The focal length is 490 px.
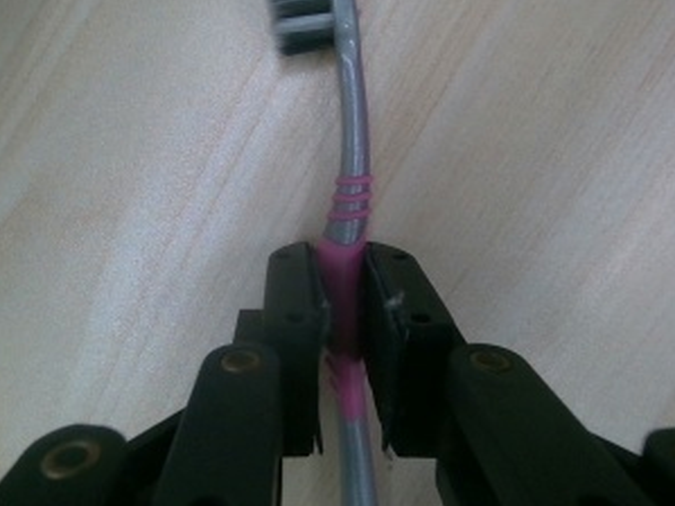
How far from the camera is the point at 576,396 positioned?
121 millimetres

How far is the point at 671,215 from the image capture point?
120 mm

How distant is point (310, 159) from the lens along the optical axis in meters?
0.110

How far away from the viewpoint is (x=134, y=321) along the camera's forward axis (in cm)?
10.8

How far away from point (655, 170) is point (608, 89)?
0.071 feet

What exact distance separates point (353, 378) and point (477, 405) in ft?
0.108

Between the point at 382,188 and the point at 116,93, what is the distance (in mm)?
63

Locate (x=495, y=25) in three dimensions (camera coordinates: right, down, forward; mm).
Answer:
(35, -50, 112)

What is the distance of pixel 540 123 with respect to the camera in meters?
0.115

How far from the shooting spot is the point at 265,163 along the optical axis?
109 millimetres

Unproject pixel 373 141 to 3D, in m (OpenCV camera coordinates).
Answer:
(0.008, -0.025, 0.111)

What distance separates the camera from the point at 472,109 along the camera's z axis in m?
0.113

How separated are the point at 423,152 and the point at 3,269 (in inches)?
3.89

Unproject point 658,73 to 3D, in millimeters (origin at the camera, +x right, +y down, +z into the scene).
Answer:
(72, -40, 117)

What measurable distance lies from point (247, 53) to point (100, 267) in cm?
5.8

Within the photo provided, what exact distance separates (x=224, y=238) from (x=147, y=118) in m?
0.031

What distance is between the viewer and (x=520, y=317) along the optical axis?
11.8 cm

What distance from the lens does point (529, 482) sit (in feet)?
0.174
